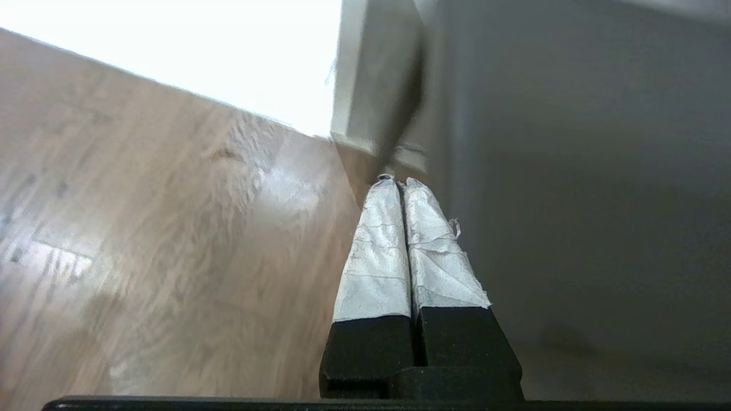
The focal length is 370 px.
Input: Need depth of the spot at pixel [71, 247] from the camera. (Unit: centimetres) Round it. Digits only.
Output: 79
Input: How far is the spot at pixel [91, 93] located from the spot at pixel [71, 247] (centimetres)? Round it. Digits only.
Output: 38
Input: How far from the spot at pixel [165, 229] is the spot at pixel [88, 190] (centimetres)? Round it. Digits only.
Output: 20
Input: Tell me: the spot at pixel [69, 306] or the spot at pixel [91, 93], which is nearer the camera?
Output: spot at pixel [69, 306]
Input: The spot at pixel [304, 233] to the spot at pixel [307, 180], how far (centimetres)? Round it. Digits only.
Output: 13
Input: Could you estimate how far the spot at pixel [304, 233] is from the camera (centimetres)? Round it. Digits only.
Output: 84
